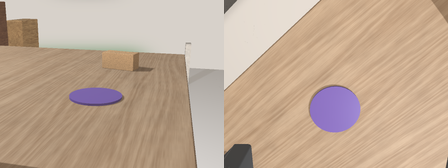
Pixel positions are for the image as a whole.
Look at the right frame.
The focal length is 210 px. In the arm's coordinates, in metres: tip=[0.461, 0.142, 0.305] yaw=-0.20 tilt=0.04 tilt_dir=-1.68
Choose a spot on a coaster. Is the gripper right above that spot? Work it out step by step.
Coaster: pixel (335, 109)
Spot straight below the gripper: (327, 57)
Error right in the image ≈ 0.017 m
Error up in the image ≈ -0.102 m
Image right, in the arm's axes = (cos(yaw), sin(yaw)) = (cos(-0.20), sin(-0.20)) = (0.980, -0.199)
Image up, in the arm's axes = (-sin(yaw), cos(yaw)) = (0.199, 0.980)
Move = error right × image right + error up × image up = 0.017 × (0.980, -0.199) + (-0.102) × (0.199, 0.980) = (-0.004, -0.103) m
New position = tip + move = (0.461, 0.142) + (-0.004, -0.103) = (0.457, 0.039) m
Distance to move = √((-0.004)² + (-0.103)²) = 0.103 m
Lined up (within 0.02 m)? 0.103 ≥ 0.02, so no
